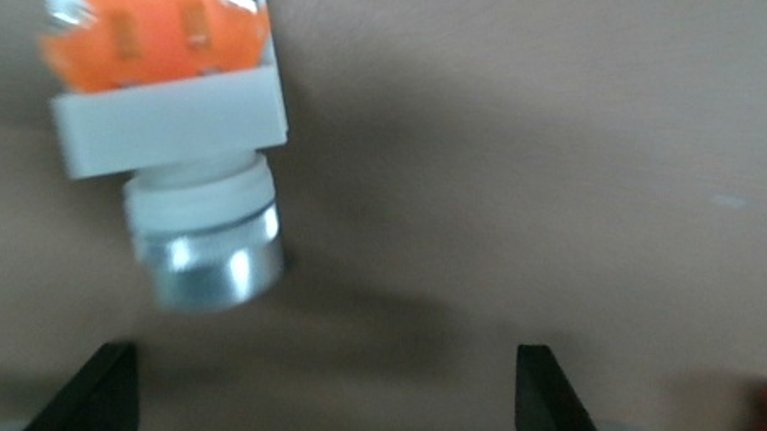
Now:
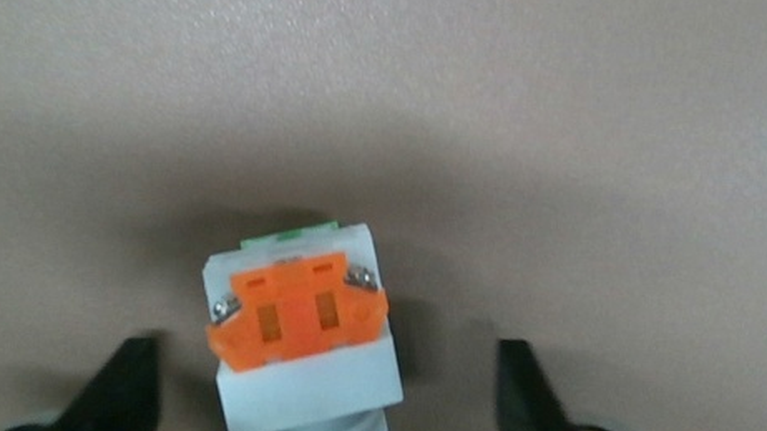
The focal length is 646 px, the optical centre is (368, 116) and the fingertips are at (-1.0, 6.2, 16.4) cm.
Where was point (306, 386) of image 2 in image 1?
[167, 112]
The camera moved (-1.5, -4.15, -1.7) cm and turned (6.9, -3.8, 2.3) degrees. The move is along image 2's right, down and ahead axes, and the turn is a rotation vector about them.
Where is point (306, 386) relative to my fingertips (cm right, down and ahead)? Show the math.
Match in image 1: (167, 112)
Lens distortion: small
With the camera's turn undone = (167, 112) rotated by (-6.9, 3.8, -2.3) degrees = (213, 197)
Parallax in y = 197 - 386 = -189 px
Pixels from centre = 197 - 116 = 81 px
Depth = (focal length * move down - pixels from centre * move ahead) / parallax = (646 * (-4.15) - 81 * (-1.7)) / (-189) = (-2680.9 - (-137.7)) / (-189) = -2543.2 / (-189) = 13.5 cm
Right of the camera = (x - centre x) * depth / focal length = (306 - 368) * 13.5 / 646 = -1.3 cm
Down from the camera = (y - centre y) * depth / focal length = (386 - 116) * 13.5 / 646 = 5.6 cm
From the fingertips = (right, down, depth) - fingertips = (-1.3, 5.6, 13.5) - (-1.0, 6.2, 16.4) = (-0.3, -0.6, -2.9) cm
Between the fingers? maybe
